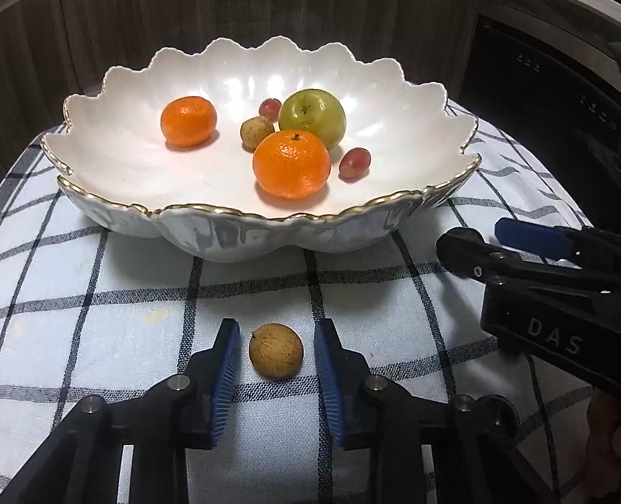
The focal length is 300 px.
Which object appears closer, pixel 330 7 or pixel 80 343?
pixel 80 343

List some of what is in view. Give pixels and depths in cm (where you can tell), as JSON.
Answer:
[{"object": "small brown nut-like fruit", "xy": [276, 351], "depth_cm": 10.9}, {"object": "white scalloped bowl", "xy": [425, 116], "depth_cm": 20.4}, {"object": "small tan fruit", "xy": [256, 133]}, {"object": "green apple", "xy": [312, 118], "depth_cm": 18.1}, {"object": "checked cloth", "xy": [37, 309], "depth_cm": 11.2}]

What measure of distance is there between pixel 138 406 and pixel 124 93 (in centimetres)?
24.3

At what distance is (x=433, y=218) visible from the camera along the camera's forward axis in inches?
7.64

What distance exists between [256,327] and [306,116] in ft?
0.446

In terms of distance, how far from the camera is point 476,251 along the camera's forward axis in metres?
0.131

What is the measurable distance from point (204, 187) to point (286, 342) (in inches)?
4.72

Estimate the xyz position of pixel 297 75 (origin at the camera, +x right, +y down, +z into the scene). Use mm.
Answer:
(-9, -182, 269)

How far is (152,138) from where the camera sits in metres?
0.207

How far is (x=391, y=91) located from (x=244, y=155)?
145 mm

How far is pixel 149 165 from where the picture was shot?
7.44 inches

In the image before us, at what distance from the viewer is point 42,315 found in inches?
4.39

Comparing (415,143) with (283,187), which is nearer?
(283,187)

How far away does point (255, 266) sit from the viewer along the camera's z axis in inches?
6.09

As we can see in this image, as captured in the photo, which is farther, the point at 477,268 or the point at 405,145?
the point at 405,145

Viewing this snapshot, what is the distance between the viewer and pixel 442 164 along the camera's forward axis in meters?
0.160

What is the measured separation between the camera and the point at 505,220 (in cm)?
17.0

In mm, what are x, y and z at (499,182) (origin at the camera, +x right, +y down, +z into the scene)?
(177, -63, 231)
